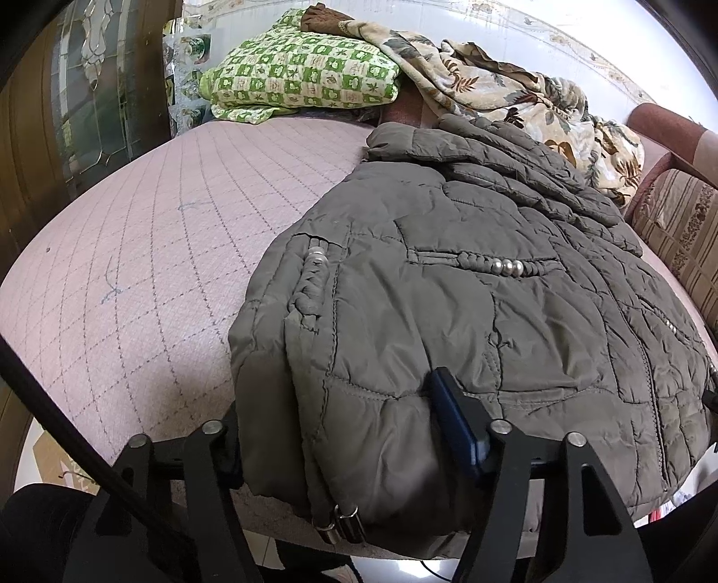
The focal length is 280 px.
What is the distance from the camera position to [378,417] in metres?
0.088

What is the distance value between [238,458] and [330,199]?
181 millimetres

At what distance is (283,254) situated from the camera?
0.466 feet

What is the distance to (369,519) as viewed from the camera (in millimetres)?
69

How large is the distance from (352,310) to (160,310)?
0.123 metres

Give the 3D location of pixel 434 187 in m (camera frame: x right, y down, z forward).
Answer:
(0.077, -0.114, 0.257)

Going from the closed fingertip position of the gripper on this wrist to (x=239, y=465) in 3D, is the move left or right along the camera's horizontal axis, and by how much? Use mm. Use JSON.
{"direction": "left", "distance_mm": 35}

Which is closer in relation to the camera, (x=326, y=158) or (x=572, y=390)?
(x=572, y=390)

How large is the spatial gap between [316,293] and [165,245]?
16.2 centimetres

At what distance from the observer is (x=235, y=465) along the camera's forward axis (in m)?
0.064

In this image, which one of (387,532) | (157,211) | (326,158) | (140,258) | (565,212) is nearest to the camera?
(387,532)

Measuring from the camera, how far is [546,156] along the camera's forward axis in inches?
12.64

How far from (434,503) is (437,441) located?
0.074ft

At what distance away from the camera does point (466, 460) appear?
65mm

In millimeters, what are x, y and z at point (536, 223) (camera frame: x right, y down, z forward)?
(190, -81, 243)

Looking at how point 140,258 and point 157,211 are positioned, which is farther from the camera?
point 157,211

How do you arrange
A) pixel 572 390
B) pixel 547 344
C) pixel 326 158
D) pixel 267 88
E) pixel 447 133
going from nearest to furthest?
1. pixel 572 390
2. pixel 547 344
3. pixel 447 133
4. pixel 326 158
5. pixel 267 88

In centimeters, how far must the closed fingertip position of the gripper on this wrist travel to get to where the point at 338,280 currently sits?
4.5

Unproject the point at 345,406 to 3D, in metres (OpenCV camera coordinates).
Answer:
(-0.004, 0.036, 0.087)

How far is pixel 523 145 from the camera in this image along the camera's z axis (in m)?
0.328

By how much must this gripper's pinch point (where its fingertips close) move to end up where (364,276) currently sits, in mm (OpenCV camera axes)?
(4, -47, 12)

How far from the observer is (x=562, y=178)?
302 millimetres

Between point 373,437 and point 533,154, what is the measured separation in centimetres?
43.2

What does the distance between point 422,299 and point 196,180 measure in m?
0.324

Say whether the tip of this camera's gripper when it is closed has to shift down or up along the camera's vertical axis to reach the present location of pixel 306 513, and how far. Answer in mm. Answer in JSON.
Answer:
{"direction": "down", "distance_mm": 47}

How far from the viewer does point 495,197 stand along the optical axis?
26.0cm

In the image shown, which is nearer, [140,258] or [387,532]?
[387,532]
